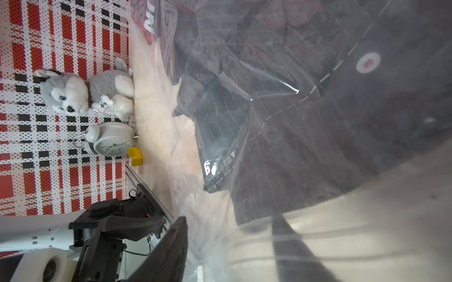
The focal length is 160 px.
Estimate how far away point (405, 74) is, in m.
0.085
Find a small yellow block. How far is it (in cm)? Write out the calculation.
Position in the image: (135, 159)
Edge pixels: (133, 147), (137, 165)
Span in pixels = √((137 - 133)² + (165 - 147)²) = 18 px
Real span ≈ 6.0 cm
Distance from the camera = focal length × real span / span in pixels = 160 × 6.0 / 18 = 53.3 cm
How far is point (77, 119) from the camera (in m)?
0.565
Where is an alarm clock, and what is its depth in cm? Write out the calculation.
Position in the image: (109, 137)
Edge pixels: (105, 122), (105, 156)
Span in pixels = 156 - 122 = 34 px
Real span ≈ 10.4 cm
Distance from the camera = focal length × real span / span in pixels = 160 × 10.4 / 34 = 48.9 cm
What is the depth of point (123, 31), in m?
0.627
